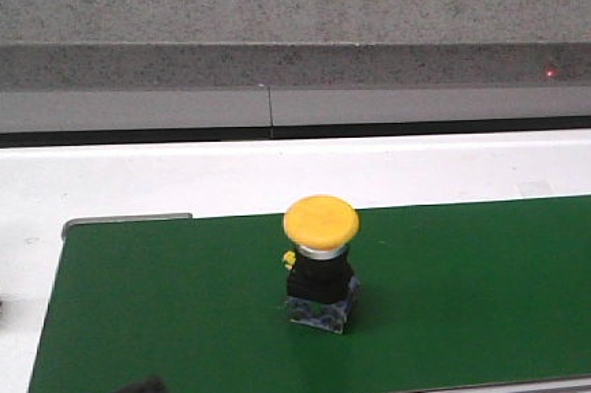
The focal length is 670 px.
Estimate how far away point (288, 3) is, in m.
0.584
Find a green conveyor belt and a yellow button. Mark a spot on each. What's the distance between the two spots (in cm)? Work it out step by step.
Green conveyor belt: pixel (576, 285), depth ≈ 41.7 cm
Yellow button: pixel (318, 221), depth ≈ 33.9 cm
Gap in the image plane ≈ 15.5 cm
Depth gap = 41.7 - 33.9 = 7.8 cm
Total distance = √(gap in the image plane² + depth gap²) = √(15.5² + 7.8²) = 17.4 cm
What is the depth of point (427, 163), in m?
0.604
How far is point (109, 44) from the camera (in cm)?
52.1
